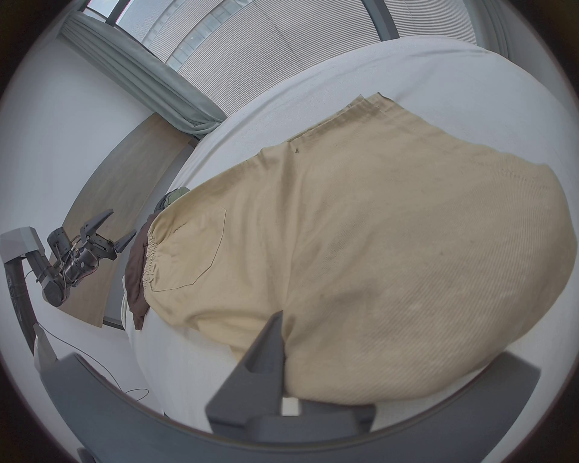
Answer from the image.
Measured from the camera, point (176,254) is 22.3 centimetres away.
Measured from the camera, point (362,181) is 12.1 centimetres away.
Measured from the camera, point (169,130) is 89.0 centimetres away.
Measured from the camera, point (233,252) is 16.3 centimetres away.
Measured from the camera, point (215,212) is 21.7 centimetres away.
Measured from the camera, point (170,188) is 76.7 centimetres away.
